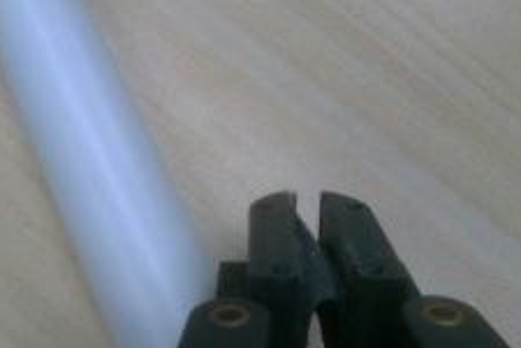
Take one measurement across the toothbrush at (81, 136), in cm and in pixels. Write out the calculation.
Real size ≈ 2.6 cm
Opposite edges: (38, 156), (138, 112)
Size in the image = sqrt((138 - 38)^2 + (156 - 112)^2) = 109 px
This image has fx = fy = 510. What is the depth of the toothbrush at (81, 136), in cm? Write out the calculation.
Distance from the camera = focal length * real size / size in the image = 510 * 2.6 / 109 = 12.2 cm
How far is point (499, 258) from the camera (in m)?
0.134
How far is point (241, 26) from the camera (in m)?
0.145
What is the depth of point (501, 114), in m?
0.145
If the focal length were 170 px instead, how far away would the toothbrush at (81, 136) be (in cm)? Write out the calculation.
Distance from the camera = focal length * real size / size in the image = 170 * 2.6 / 109 = 4.1 cm
